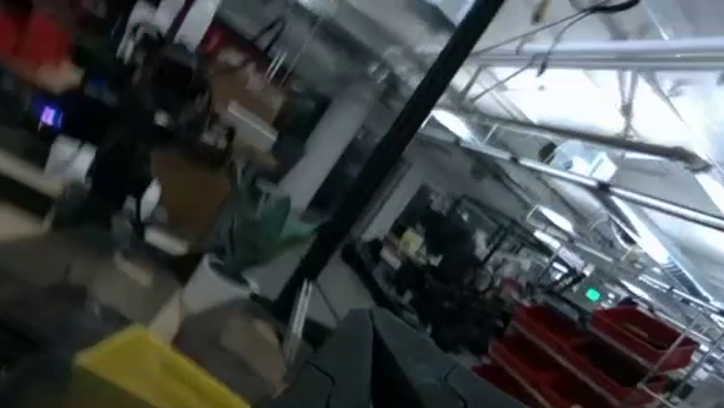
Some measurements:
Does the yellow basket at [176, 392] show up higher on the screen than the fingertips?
No.

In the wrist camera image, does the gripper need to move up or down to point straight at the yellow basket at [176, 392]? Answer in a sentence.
It's down.

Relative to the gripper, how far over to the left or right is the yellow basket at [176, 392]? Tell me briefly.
17.6 cm left.

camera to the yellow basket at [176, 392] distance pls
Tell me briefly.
Around 47.4 cm.

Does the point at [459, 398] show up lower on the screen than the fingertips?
Yes.

